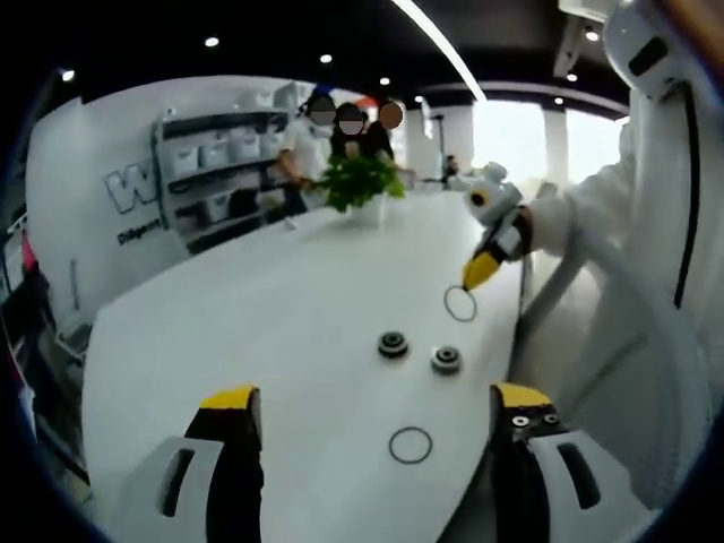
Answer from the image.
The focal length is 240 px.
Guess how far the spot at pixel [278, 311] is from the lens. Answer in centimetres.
44.8 centimetres
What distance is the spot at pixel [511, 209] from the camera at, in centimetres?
28.3 centimetres
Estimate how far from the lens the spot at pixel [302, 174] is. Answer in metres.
1.548 metres
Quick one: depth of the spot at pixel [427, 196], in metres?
1.611 metres
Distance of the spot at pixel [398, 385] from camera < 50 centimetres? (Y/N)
Y
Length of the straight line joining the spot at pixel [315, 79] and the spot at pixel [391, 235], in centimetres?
340.8 centimetres
